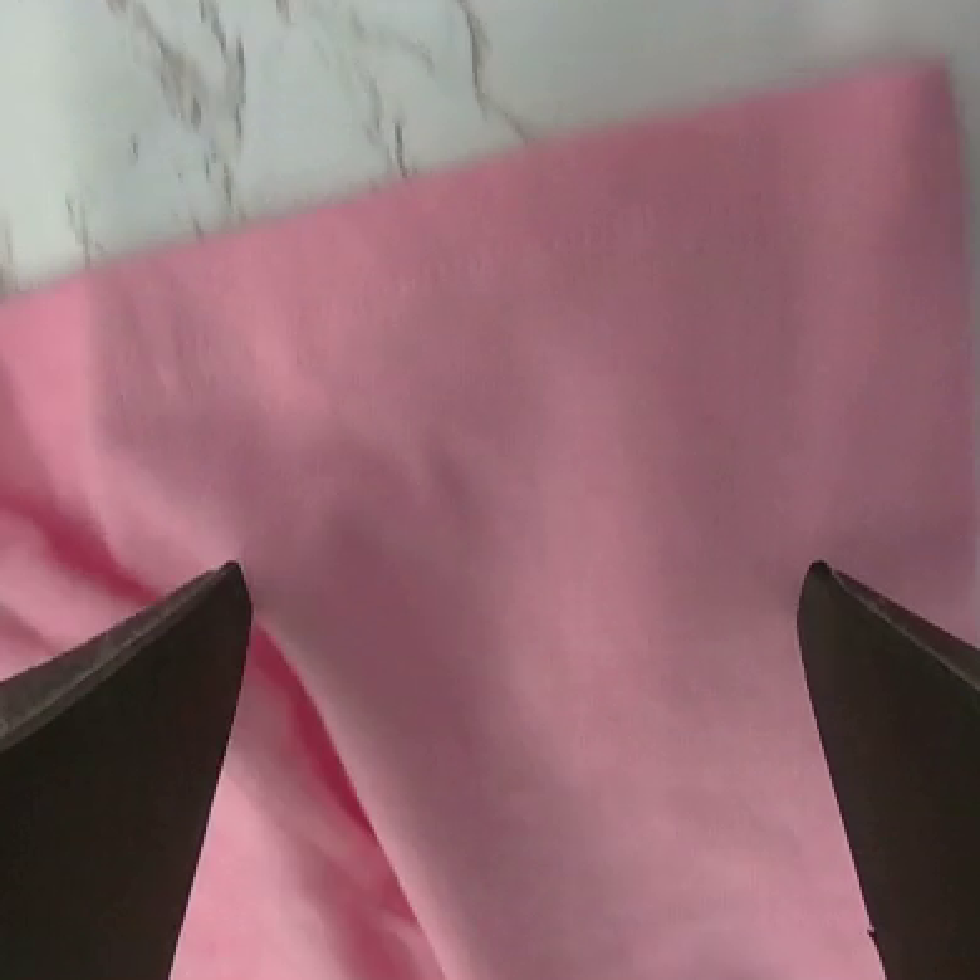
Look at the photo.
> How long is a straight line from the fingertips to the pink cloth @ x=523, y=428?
I'd put it at 2.7 cm.
